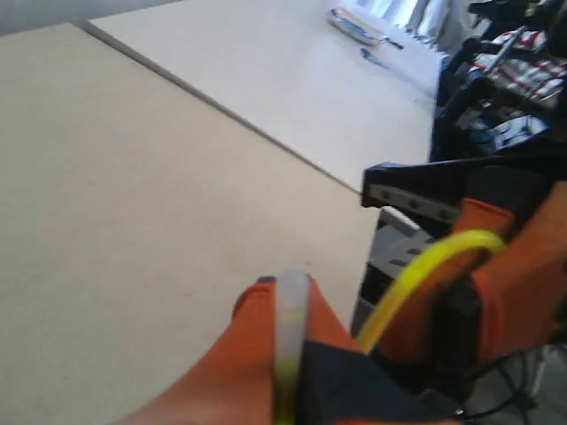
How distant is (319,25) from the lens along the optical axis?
1.572 m

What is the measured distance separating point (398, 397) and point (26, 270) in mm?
470

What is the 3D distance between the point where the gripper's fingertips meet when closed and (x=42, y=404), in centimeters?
35.0

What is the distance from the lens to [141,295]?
48.2 centimetres

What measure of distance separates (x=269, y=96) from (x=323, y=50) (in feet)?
1.650

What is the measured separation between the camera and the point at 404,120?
123.2 centimetres

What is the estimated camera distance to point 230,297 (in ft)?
1.745

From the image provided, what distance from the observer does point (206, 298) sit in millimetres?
516

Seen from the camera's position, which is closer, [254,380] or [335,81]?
[254,380]

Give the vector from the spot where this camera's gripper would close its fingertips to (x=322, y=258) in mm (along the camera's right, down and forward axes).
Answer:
(59, 67, 538)

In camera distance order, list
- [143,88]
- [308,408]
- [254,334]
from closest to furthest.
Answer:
[308,408] < [254,334] < [143,88]

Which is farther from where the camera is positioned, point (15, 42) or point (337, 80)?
point (337, 80)

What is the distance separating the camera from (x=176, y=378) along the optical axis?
0.432 meters

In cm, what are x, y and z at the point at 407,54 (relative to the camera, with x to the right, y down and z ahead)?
(52.0, -57.6, 182.5)

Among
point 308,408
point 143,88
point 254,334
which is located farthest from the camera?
point 143,88

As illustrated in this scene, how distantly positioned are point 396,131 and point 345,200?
1.370 ft

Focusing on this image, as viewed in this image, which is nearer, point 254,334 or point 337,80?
point 254,334

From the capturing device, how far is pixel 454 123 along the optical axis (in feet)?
4.499

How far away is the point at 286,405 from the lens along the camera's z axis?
0.301ft

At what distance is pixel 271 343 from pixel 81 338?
40.2 centimetres

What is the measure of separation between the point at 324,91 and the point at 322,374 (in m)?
1.104

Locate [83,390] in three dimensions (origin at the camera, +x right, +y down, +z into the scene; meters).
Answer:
(-0.175, 0.174, 0.389)

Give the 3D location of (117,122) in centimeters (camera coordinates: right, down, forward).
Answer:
(-25.7, -10.9, 68.5)

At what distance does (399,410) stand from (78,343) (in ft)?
1.395

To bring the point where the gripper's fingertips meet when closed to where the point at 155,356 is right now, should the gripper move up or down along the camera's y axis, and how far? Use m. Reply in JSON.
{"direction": "down", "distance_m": 0.132}

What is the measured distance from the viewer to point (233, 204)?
0.662m

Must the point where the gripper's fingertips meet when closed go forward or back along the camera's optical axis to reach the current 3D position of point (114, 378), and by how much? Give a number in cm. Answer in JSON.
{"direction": "forward", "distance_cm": 28.8}
